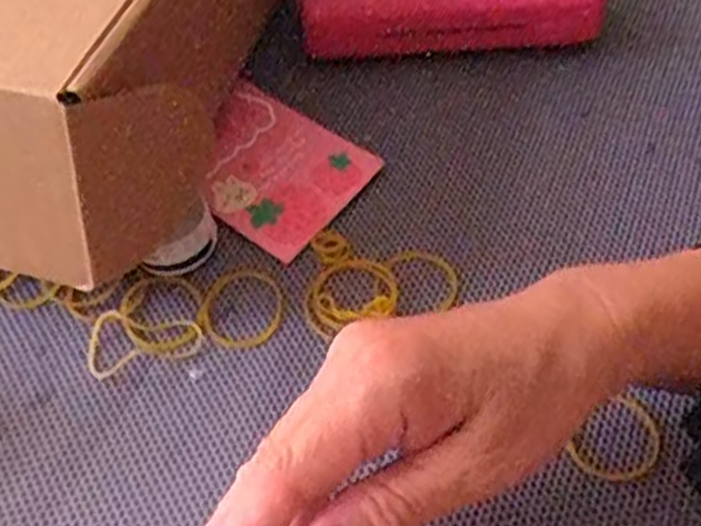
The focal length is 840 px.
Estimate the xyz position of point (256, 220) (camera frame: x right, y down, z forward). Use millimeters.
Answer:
(-42, -19, 379)

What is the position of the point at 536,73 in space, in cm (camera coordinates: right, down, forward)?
(9.0, -9.1, 40.8)

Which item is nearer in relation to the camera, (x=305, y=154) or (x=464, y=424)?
(x=464, y=424)

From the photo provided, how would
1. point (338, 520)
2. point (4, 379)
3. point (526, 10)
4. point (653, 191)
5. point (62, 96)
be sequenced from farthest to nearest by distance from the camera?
point (653, 191), point (526, 10), point (4, 379), point (62, 96), point (338, 520)

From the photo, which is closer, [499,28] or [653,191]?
[499,28]

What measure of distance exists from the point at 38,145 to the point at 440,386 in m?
0.167

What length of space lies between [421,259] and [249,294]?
0.246 feet

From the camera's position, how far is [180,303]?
35.6cm

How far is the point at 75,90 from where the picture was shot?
0.284 metres

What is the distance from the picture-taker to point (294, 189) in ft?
1.265

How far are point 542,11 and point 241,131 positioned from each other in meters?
0.153

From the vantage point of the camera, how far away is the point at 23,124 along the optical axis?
292 mm

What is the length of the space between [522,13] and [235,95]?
0.143 metres

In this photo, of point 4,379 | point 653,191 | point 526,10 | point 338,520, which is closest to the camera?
point 338,520

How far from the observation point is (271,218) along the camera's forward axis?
37.9 cm

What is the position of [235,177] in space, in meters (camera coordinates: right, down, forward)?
(-0.054, -0.040, 0.393)

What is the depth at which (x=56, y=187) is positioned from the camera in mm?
304

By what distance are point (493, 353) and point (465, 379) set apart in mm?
12

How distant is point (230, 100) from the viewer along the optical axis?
0.416 metres

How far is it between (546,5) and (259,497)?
276 millimetres

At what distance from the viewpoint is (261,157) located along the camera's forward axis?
39.8 cm

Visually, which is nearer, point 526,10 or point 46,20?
point 46,20

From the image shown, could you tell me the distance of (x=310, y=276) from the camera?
359mm
